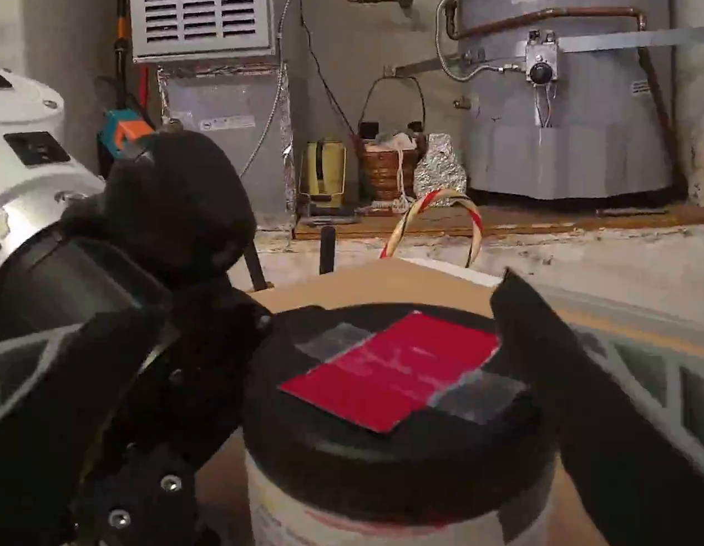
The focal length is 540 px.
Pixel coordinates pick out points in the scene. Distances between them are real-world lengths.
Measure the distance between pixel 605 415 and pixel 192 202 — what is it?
115mm

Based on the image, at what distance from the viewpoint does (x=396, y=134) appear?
1.627 m

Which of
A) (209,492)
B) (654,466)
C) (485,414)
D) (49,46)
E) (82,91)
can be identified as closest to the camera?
(654,466)

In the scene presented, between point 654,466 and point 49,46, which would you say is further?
point 49,46

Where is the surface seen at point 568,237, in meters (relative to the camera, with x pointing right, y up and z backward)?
(0.526, 0.077, -1.306)

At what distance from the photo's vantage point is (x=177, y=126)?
4.671ft

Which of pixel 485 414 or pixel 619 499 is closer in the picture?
pixel 619 499

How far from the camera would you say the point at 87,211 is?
165mm

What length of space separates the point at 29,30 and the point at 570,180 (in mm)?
1443

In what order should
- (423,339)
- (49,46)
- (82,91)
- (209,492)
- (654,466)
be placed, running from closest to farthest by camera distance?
(654,466) → (423,339) → (209,492) → (49,46) → (82,91)

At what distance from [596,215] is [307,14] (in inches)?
46.47

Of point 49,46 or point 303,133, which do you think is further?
point 303,133

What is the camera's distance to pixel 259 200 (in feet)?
4.793

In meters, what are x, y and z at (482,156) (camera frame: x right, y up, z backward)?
(0.381, 0.325, -1.531)

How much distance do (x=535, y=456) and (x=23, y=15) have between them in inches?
59.26

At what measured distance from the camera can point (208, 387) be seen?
0.558 feet

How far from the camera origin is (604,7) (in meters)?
1.273

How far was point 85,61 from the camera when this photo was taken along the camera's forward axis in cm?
144.4

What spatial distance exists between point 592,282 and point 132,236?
4.444 ft

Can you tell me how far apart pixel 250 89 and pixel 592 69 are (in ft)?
2.947

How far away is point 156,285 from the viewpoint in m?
0.160

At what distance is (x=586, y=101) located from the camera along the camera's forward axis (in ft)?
4.378

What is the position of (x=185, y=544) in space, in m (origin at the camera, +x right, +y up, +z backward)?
(-0.038, -0.063, -0.125)
